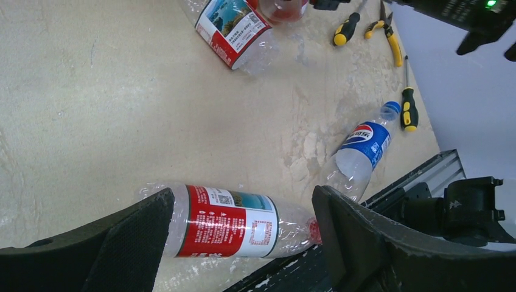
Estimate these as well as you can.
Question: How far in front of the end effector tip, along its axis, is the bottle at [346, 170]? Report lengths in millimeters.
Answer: About 123 mm

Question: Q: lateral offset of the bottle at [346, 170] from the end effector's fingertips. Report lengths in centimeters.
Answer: Right: 11.8 cm

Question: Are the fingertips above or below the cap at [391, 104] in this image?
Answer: Below

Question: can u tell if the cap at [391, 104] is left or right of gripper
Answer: Right

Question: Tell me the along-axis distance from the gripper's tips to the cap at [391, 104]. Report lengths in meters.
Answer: About 0.277 m

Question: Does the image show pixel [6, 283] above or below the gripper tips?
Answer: Below

